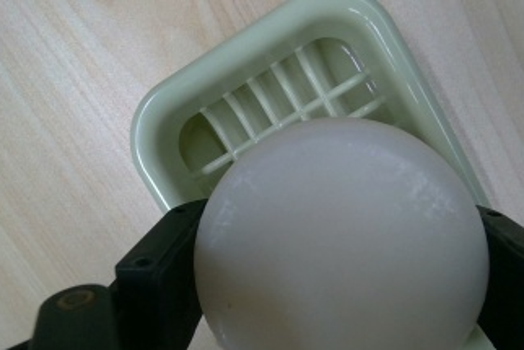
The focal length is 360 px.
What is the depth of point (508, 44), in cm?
12.4
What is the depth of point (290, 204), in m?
0.072
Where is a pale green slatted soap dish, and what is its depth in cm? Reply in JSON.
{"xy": [318, 62], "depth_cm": 11.2}
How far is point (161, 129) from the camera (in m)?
0.102
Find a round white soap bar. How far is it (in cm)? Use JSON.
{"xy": [342, 248], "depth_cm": 7.2}
